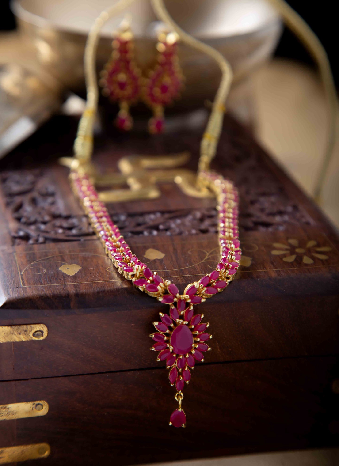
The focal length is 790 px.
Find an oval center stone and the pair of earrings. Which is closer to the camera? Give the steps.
Oval center stone: pixel (182, 339), depth ≈ 28.9 cm
Pair of earrings: pixel (138, 85), depth ≈ 39.0 cm
Compare the depths: 28.9 < 39.0
Closer to the camera: oval center stone
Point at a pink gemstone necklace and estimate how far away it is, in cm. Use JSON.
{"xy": [182, 315], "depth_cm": 29.1}
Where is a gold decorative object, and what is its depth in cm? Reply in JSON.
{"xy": [142, 177], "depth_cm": 36.7}
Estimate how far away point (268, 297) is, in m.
0.30
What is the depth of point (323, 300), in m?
0.30
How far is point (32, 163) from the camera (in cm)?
37.3
